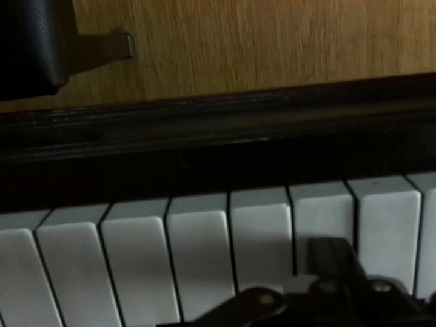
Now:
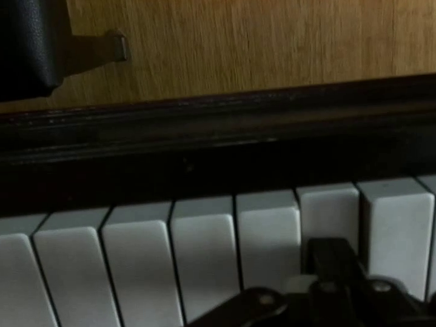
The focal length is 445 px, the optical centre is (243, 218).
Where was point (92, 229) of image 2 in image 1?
[92, 224]
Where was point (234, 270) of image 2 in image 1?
[228, 264]
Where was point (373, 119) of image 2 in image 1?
[363, 119]
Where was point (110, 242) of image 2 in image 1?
[109, 237]
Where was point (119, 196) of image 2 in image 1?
[118, 193]
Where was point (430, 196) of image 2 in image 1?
[417, 193]
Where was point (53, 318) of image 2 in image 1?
[56, 310]
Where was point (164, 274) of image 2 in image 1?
[160, 268]
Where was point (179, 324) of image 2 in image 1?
[176, 317]
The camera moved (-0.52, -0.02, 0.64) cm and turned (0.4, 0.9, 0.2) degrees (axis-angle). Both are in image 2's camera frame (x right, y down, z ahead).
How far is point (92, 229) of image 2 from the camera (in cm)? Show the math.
Match in image 1: (92, 224)
Lens distortion: small
Corrected for the turn = (92, 224) rotated by (-0.4, -0.9, -0.2) degrees = (84, 228)
Parallax in x = 84 - 92 = -8 px, too small to triangulate
Depth ≈ 15.2 cm
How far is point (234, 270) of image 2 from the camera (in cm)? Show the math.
Match in image 1: (228, 264)
Lens distortion: small
Corrected for the turn = (228, 264) rotated by (-0.4, -0.9, -0.2) degrees = (221, 267)
Parallax in x = 221 - 234 = -13 px
Pixels from centre = 221 - 243 = -22 px
Depth = (focal length · move right - pixels from centre · move ahead) / parallax = (445 · (-0.52) - (-22) · 0.64) / (-13) = (-231.4 - (-14.08)) / (-13) = -217.32 / (-13) = 16.7 cm
